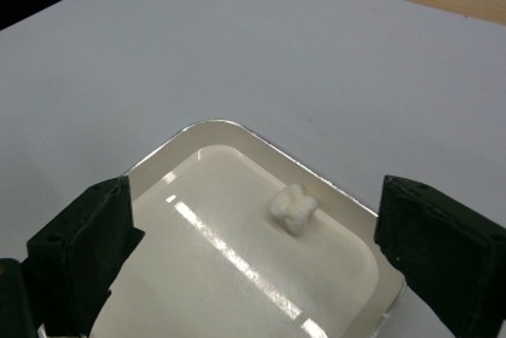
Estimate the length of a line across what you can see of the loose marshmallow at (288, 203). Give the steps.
Physical span ~ 2.1 cm
Edge pixels: (278, 193), (306, 221)
Span in pixels = sqrt((306 - 278)**2 + (221 - 193)**2) = 40 px
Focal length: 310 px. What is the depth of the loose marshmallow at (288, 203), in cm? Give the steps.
Distance = focal length * physical span / span in pixels = 310 * 2.1 / 40 = 16.3 cm
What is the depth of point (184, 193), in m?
0.195
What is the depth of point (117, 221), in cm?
8.6
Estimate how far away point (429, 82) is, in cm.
22.2
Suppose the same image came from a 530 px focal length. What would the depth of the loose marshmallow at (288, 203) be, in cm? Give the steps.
Distance = focal length * physical span / span in pixels = 530 * 2.1 / 40 = 27.8 cm
